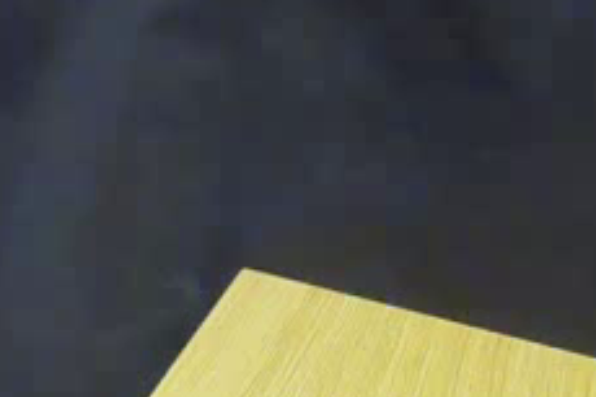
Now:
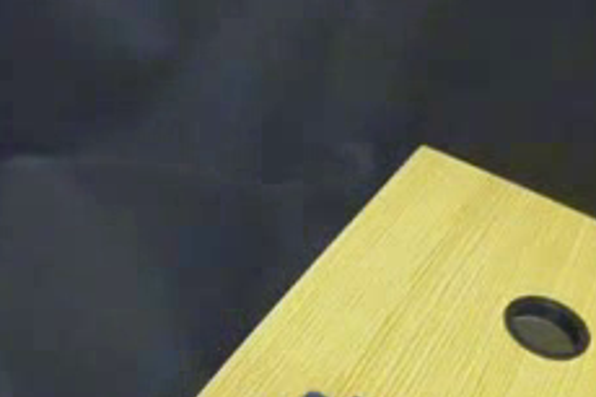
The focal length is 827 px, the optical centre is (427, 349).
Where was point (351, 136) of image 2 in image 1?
[172, 271]
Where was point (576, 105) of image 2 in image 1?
[366, 207]
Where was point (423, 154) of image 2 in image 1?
[243, 279]
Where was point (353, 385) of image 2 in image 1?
out of view
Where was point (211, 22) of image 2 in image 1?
[7, 184]
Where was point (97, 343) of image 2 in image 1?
out of view
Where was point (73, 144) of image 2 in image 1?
out of view
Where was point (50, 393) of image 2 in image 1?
out of view
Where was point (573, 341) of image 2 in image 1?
out of view
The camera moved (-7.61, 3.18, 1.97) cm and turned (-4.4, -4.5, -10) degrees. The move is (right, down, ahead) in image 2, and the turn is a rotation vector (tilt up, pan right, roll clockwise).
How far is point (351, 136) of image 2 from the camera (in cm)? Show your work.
Same point in image 1: (172, 271)
Lens distortion: too large to triangulate
Estimated depth ~ 58.3 cm
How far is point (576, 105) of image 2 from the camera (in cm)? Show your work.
Same point in image 1: (366, 207)
Lens distortion: too large to triangulate
Estimated depth ~ 53.1 cm
